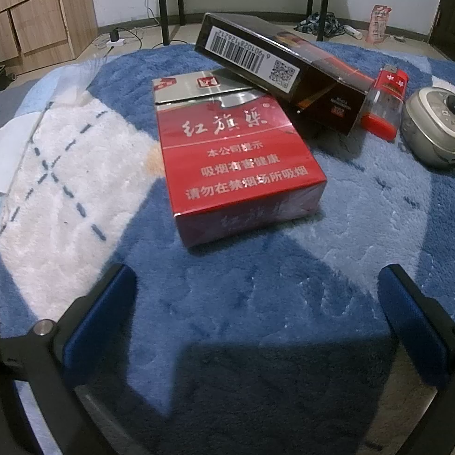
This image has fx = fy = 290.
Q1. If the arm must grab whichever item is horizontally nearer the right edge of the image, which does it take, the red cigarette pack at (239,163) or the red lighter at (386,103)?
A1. the red lighter

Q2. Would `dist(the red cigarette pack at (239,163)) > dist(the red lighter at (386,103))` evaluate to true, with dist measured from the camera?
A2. no

